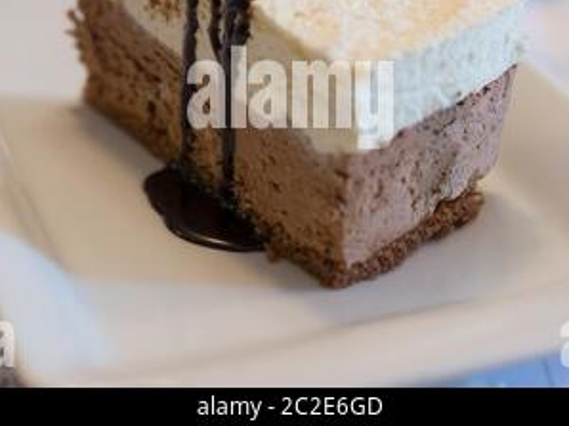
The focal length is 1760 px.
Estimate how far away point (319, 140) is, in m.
0.329
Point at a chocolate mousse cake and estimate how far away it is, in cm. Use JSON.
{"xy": [291, 20], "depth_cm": 33.1}
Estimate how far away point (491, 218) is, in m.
0.363
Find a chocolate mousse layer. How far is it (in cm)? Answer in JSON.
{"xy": [285, 165], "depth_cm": 34.2}
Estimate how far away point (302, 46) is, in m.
0.324
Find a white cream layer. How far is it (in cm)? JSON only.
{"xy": [310, 12], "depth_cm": 33.4}
